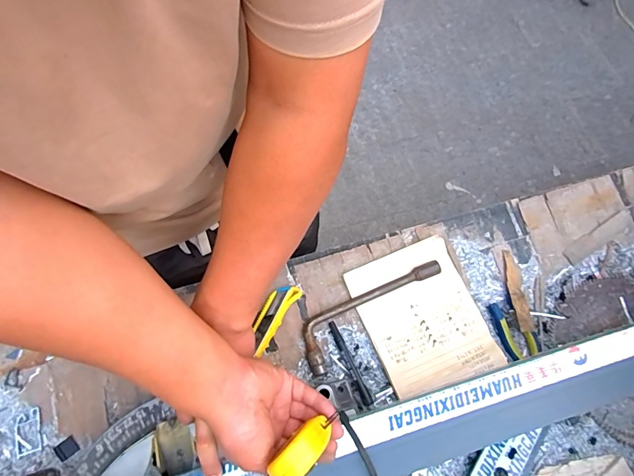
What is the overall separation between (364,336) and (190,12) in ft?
1.72

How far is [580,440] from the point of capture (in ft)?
1.96

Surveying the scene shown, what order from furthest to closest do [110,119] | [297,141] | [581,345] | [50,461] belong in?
[50,461], [581,345], [297,141], [110,119]

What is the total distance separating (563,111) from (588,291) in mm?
1265

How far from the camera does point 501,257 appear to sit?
2.217ft

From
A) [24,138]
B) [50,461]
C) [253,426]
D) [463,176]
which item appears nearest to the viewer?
[24,138]

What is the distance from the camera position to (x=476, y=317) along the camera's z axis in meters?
0.63

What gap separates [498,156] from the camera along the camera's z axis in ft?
5.09

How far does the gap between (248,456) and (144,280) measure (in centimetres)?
19.9

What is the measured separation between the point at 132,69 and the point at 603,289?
0.75 metres

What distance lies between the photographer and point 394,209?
1.47 m

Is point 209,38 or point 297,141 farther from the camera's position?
point 297,141

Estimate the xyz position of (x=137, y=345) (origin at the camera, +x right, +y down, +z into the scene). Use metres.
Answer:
(-0.142, 0.085, 0.313)

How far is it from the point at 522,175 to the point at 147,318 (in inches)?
60.58

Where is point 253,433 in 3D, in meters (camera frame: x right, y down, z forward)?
(-0.060, 0.185, 0.377)

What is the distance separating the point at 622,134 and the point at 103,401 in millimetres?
1915

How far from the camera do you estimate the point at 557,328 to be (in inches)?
25.26

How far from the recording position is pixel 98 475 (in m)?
0.51

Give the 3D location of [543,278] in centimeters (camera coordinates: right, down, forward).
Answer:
(38.5, 6.9, 67.2)

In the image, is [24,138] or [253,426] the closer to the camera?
[24,138]

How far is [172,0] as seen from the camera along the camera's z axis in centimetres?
20.3

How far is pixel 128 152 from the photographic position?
0.928 ft

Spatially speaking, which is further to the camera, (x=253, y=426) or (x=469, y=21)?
(x=469, y=21)
